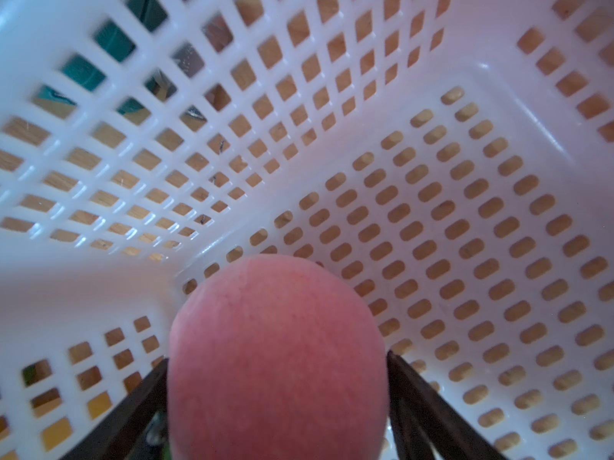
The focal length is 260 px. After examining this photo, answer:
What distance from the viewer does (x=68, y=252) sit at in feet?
0.291

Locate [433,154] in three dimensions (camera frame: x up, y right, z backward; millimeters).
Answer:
(32, 57, -124)

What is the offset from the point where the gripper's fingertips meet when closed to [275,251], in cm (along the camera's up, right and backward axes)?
(3.9, -0.8, -3.8)

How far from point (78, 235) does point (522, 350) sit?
0.594 feet

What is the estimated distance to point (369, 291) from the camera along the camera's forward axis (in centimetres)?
12.6

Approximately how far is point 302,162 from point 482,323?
0.335ft

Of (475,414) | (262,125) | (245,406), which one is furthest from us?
(475,414)

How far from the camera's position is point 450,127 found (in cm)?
12.4

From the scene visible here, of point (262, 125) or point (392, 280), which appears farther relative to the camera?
point (392, 280)

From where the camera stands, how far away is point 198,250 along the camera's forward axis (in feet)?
0.439

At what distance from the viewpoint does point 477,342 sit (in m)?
0.118

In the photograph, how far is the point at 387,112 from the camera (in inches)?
4.97

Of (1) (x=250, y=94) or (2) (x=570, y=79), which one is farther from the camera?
(2) (x=570, y=79)

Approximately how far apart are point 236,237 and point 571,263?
0.144m

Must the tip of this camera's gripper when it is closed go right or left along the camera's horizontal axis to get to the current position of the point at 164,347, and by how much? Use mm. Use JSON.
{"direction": "left", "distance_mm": 64}

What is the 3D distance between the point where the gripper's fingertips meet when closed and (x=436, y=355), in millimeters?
69

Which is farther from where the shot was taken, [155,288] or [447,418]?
[155,288]

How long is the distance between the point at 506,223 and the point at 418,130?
52 mm

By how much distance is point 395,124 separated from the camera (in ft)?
0.419

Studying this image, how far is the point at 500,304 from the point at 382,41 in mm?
109

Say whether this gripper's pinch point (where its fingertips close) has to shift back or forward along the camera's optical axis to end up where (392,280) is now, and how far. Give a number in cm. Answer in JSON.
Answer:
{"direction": "forward", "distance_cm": 2.8}

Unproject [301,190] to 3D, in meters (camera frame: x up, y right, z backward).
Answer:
(0.019, -0.003, -0.132)

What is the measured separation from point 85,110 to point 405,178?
12.1 centimetres

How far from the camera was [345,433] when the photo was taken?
0.071 meters

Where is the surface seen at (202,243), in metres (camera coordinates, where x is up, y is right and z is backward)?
(-0.007, -0.056, -0.132)

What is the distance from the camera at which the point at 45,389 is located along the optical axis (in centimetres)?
8.3

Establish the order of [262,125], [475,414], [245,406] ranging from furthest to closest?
[475,414]
[262,125]
[245,406]
